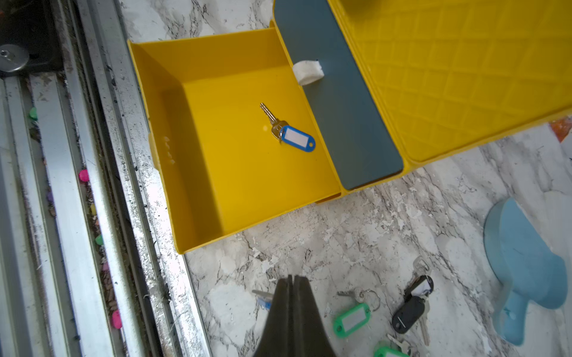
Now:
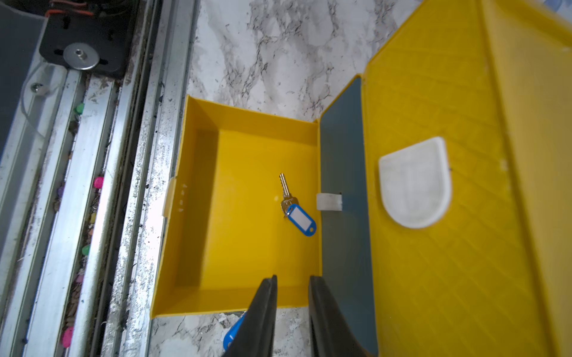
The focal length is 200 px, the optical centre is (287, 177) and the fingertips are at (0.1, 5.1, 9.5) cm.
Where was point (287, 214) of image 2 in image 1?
[281, 138]
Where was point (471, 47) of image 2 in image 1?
out of view
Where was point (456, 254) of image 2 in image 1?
out of view
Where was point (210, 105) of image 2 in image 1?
[157, 47]
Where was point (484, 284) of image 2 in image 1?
out of view
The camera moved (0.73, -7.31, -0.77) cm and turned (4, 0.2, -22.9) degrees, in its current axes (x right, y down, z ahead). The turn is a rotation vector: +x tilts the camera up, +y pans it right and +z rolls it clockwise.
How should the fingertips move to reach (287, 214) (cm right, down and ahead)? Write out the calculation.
In image 1: (281, 138)
Lens distortion: small, but non-square pixels can throw off triangulation
Depth by eye ≈ 26.2 cm
Right of the camera ≈ 0.0 cm
Down from the camera ≈ 4.5 cm
Offset = (right, down, depth) − fingertips = (0.0, 4.5, 26.2) − (0.1, 5.1, 9.5) = (-0.1, -0.6, 16.7) cm
Would closing now pinch that exact spot? no
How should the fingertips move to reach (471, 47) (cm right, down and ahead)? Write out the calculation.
In image 1: out of view, so can't triangulate
Depth by eye ≈ 8.6 cm
Right of the camera ≈ 7.9 cm
Down from the camera ≈ -5.2 cm
Offset = (right, down, depth) − fingertips = (7.9, -5.2, 8.6) − (0.1, 5.1, 9.5) = (7.8, -10.3, -0.9) cm
Would closing now pinch that exact spot? no
